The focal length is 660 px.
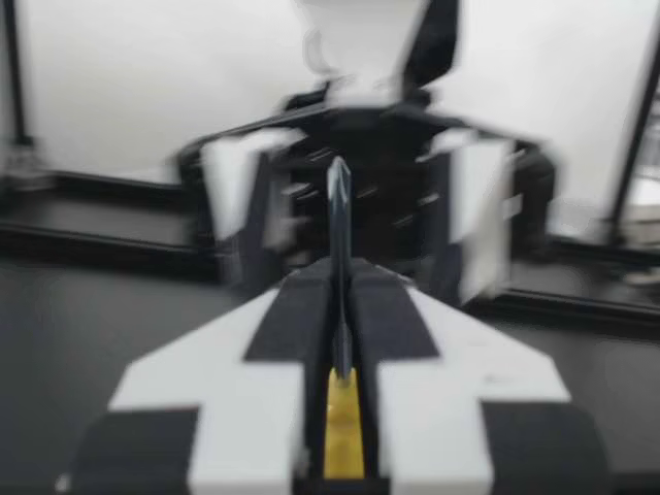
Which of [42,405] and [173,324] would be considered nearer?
[42,405]

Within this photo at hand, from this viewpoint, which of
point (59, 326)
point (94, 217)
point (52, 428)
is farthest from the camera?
point (94, 217)

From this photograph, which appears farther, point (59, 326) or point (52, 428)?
point (59, 326)

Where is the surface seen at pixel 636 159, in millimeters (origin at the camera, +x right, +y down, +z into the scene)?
(339, -101, 779)

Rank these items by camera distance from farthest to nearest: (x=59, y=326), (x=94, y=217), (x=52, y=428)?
(x=94, y=217), (x=59, y=326), (x=52, y=428)

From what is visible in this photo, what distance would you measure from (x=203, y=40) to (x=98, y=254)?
1.032ft

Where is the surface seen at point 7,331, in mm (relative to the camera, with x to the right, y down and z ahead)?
(-274, 70, 525)

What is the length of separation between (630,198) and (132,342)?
599 millimetres

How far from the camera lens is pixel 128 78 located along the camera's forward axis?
0.820 metres

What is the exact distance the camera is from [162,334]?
547 mm

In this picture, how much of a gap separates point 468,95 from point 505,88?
4.7cm

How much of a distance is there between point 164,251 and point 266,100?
296 mm

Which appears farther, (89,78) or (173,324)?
(89,78)

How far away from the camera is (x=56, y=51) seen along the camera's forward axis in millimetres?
790

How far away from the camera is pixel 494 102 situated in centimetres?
83.7

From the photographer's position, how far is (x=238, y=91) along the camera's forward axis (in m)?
0.854

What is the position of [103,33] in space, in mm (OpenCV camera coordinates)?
(-297, -255, 792)

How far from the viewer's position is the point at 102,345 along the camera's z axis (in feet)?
1.716

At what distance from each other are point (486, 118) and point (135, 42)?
1.471 ft

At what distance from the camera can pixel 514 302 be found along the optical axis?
65.8 cm

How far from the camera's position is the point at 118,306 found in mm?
577

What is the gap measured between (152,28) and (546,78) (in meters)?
0.484

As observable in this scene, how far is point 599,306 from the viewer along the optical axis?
2.157ft
